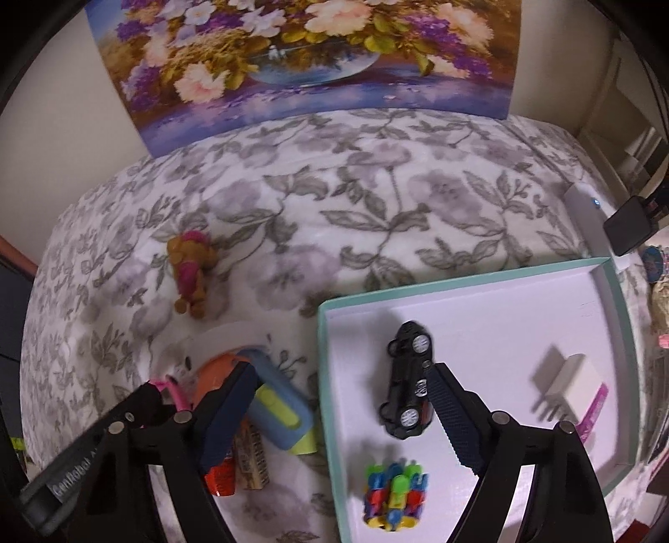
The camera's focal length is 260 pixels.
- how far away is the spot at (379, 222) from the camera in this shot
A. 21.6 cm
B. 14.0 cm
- A
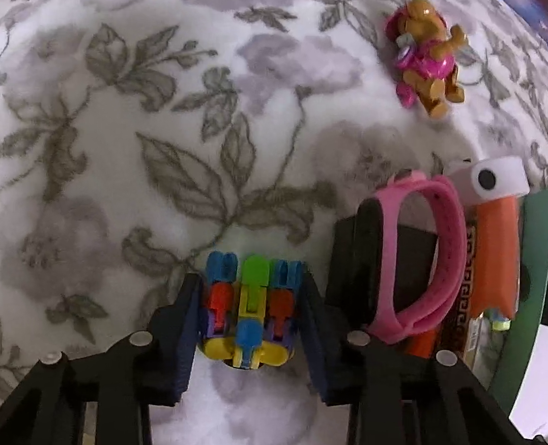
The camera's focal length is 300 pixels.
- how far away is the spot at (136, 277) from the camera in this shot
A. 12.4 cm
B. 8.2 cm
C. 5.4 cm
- A
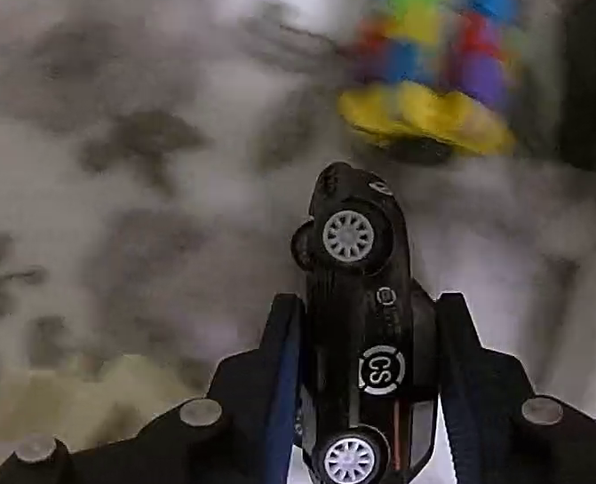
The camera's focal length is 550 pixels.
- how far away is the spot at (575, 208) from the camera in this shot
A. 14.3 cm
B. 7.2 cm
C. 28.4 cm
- A
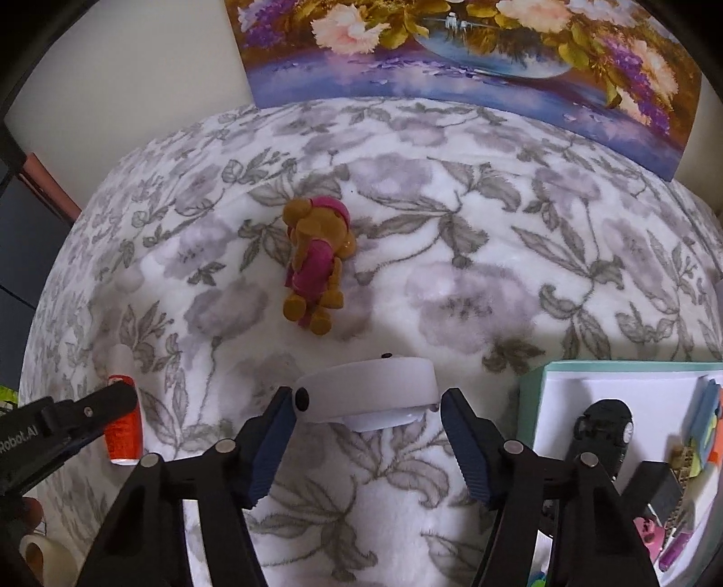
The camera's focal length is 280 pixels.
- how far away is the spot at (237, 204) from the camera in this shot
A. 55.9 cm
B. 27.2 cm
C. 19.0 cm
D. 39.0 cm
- C
